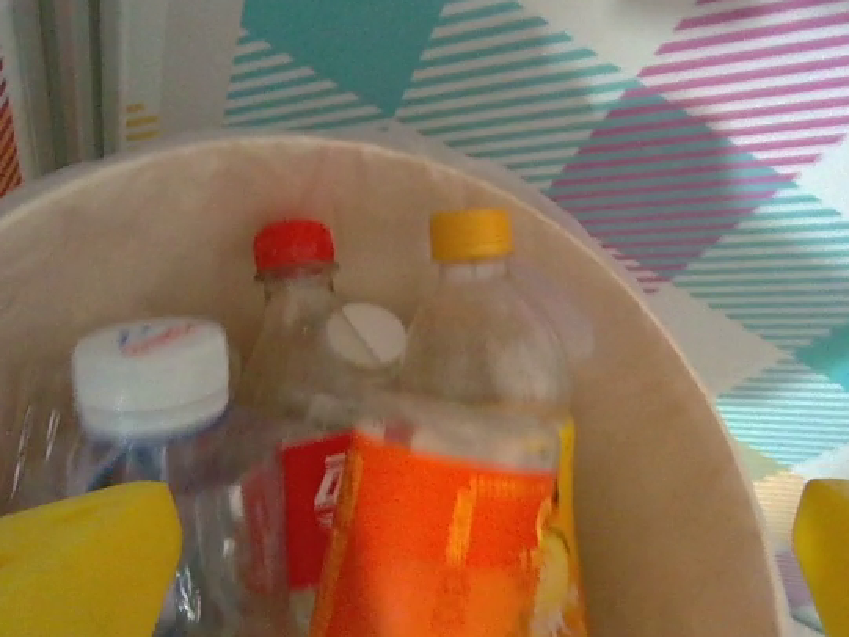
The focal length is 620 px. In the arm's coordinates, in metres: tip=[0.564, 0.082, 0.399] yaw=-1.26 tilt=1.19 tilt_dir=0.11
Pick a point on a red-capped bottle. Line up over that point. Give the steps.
Red-capped bottle: pixel (294, 245)
Where the gripper would land: (340, 613)
Gap right in the image ≈ -0.029 m
Gap up in the image ≈ 0.128 m
Image right, in the arm's axes = (cos(yaw), sin(yaw)) = (cos(-1.26), sin(-1.26)) = (0.306, -0.952)
Image up, in the arm's axes = (-sin(yaw), cos(yaw)) = (0.952, 0.306)
Move = gap right * image right + gap up * image up = -0.029 * (0.306, -0.952) + 0.128 * (0.952, 0.306) = (0.113, 0.067) m
New position = tip + move = (0.564, 0.082) + (0.113, 0.067) = (0.677, 0.149) m
Length of the move = sqrt(0.113^2 + 0.067^2) = 0.131 m
Lined up to begin with (within 0.02 m)? 0.131 >= 0.02, so no
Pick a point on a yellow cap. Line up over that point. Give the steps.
Yellow cap: pixel (471, 236)
Where the gripper would land: (340, 613)
Gap right in the image ≈ 0.026 m
Gap up in the image ≈ 0.120 m
Image right, in the arm's axes = (cos(yaw), sin(yaw)) = (cos(-1.26), sin(-1.26)) = (0.306, -0.952)
Image up, in the arm's axes = (-sin(yaw), cos(yaw)) = (0.952, 0.306)
Move = gap right * image right + gap up * image up = 0.026 * (0.306, -0.952) + 0.120 * (0.952, 0.306) = (0.122, 0.012) m
New position = tip + move = (0.564, 0.082) + (0.122, 0.012) = (0.686, 0.094) m
Length of the move = sqrt(0.122^2 + 0.012^2) = 0.123 m
Lined up to begin with (within 0.02 m)? 0.123 >= 0.02, so no
